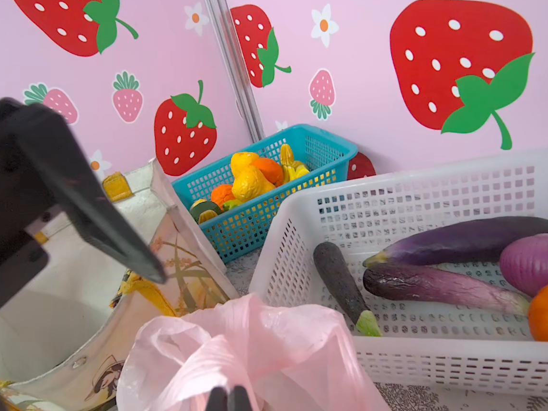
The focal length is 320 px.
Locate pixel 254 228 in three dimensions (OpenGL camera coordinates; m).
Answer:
(-0.038, -0.039, -0.565)

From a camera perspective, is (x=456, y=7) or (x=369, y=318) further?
(x=456, y=7)

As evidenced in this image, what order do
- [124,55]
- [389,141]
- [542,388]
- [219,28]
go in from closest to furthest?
[542,388] → [389,141] → [124,55] → [219,28]

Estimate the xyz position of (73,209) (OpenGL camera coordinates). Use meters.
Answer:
(-0.092, -0.002, -0.136)

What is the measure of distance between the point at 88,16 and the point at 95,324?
556 millimetres

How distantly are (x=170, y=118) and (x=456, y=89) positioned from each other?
565mm

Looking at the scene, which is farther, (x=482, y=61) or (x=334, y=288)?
(x=482, y=61)

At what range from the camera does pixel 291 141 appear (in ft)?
2.505

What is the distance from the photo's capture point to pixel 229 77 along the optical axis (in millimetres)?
832

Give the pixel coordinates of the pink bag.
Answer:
[277, 341]

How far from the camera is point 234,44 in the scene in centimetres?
79.6

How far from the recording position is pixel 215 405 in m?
0.079

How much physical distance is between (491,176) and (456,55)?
0.163 m

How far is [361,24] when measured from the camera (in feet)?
1.821

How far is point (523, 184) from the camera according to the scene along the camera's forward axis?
0.428m

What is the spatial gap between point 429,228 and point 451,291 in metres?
0.113

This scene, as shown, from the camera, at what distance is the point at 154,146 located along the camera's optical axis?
0.744 m

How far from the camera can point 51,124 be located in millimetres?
123
